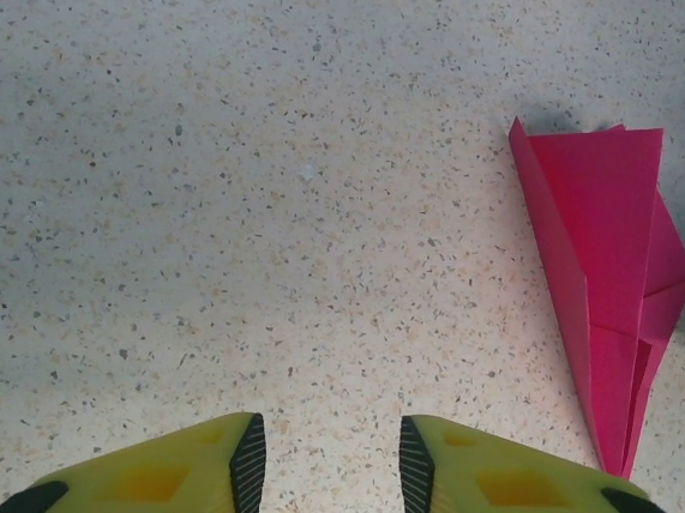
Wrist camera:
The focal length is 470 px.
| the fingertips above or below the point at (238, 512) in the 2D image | Above. |
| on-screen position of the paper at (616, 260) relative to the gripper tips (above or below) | Above. |
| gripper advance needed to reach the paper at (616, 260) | 14 centimetres. |
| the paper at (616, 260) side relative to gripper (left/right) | Right. |
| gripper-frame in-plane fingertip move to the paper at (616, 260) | Right 14 centimetres and down 3 centimetres. |
